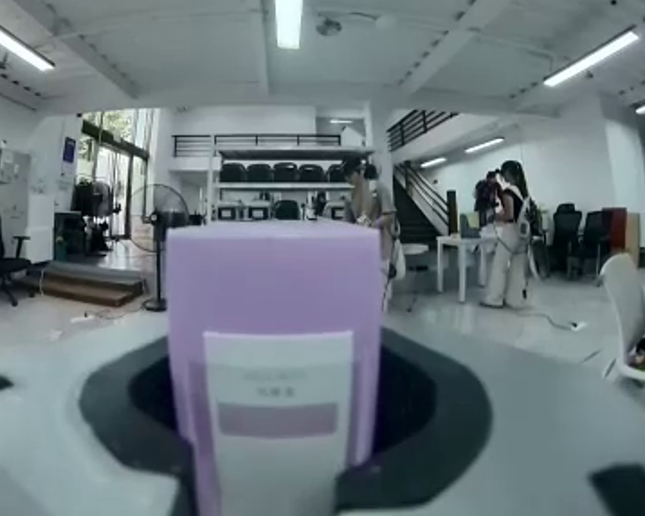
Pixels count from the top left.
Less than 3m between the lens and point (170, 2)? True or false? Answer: true
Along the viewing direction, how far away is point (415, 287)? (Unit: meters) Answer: 3.86m
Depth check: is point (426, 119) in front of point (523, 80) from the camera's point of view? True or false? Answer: false
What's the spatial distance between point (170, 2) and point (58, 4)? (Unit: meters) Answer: 1.07m
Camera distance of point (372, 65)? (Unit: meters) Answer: 2.70m
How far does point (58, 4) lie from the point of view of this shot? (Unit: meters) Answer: 0.96m
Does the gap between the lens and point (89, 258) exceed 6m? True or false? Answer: false
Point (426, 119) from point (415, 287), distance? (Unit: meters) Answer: 3.79m
